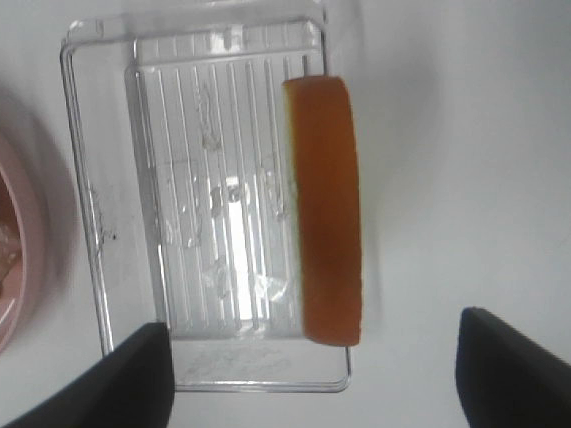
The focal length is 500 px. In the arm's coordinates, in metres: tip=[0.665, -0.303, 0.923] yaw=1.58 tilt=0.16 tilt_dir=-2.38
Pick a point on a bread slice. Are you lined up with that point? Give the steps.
Bread slice: at (326, 185)
Spot straight below the gripper: (317, 281)
Gap right in the image: about 0.002 m
Gap up in the image: about 0.032 m
Image right, in the arm's axes = (cos(yaw), sin(yaw)) = (cos(1.58), sin(1.58)) = (-0.009, 1.000)
Image up, in the arm's axes = (-sin(yaw), cos(yaw)) = (-1.000, -0.009)
Move = gap right * image right + gap up * image up = 0.002 * (-0.009, 1.000) + 0.032 * (-1.000, -0.009) = (-0.032, 0.002) m
Target = tip + move = (0.665, -0.303) + (-0.032, 0.002) = (0.633, -0.301) m
Length of the move = sqrt((-0.032)^2 + 0.002^2) = 0.032 m
Lined up (within 0.02 m)? 0.032 >= 0.02, so no
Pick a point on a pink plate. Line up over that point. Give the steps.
Pink plate: at (17, 205)
Spot straight below the gripper: (317, 281)
Gap right in the image: about -0.175 m
Gap up in the image: about -0.003 m
Image right, in the arm's axes = (cos(yaw), sin(yaw)) = (cos(1.58), sin(1.58)) = (-0.009, 1.000)
Image up, in the arm's axes = (-sin(yaw), cos(yaw)) = (-1.000, -0.009)
Move = gap right * image right + gap up * image up = -0.175 * (-0.009, 1.000) + (-0.003) * (-1.000, -0.009) = (0.005, -0.175) m
Target = tip + move = (0.665, -0.303) + (0.005, -0.175) = (0.670, -0.478) m
Length of the move = sqrt(0.005^2 + (-0.175)^2) = 0.175 m
Lined up already (within 0.02 m)? 0.175 >= 0.02, so no
